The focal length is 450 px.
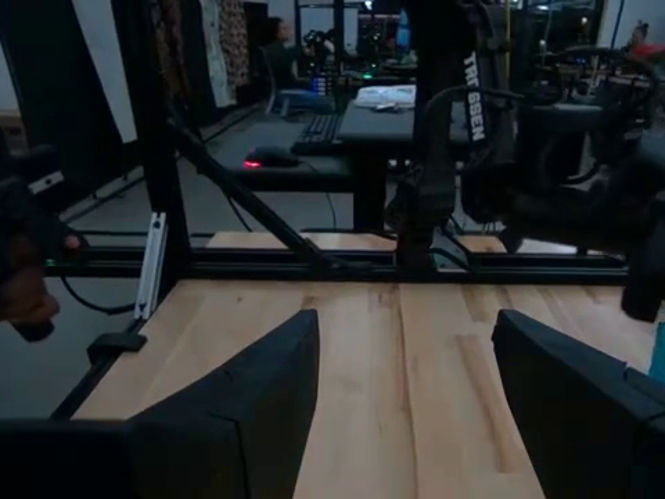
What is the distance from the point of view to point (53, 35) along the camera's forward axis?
3126 millimetres

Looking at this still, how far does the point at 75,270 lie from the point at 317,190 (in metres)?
0.50

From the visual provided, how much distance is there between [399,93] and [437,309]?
0.93m

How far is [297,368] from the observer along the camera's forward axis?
0.08 meters

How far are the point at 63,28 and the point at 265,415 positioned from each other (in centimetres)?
391.7

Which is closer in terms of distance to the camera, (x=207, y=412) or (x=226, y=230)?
(x=207, y=412)

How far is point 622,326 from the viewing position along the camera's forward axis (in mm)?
551

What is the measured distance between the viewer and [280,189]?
40.02 inches

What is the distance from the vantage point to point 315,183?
1.01 m

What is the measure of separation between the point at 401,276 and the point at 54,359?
1.461ft

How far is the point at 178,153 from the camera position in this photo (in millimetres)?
645

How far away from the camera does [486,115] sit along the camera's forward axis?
450 mm

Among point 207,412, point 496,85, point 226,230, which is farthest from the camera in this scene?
point 226,230

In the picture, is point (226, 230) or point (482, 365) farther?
point (226, 230)

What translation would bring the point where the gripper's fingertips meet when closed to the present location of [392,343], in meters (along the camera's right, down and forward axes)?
(0.054, 0.094, 0.432)

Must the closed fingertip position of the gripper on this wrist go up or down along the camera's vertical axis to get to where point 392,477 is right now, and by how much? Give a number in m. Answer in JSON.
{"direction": "down", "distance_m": 0.174}

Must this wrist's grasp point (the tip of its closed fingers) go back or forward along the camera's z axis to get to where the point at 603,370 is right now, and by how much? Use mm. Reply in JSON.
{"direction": "back", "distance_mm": 39}

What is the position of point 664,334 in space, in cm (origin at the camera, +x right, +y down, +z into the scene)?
(33.5, 8.6, 42.5)

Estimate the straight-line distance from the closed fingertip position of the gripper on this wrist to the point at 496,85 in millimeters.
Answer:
428

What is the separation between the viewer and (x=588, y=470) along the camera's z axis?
6.6cm

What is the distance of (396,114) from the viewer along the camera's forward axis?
1.16 m

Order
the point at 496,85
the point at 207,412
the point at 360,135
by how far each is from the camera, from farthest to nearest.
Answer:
the point at 360,135 → the point at 496,85 → the point at 207,412

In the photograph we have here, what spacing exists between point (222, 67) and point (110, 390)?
5074 millimetres

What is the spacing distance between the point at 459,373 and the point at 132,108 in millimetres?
511

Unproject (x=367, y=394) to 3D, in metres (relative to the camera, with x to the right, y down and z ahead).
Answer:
(0.037, 0.150, 0.465)

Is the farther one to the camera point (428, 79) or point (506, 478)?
point (428, 79)

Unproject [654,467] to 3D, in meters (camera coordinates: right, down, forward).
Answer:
(0.040, 0.027, 0.052)
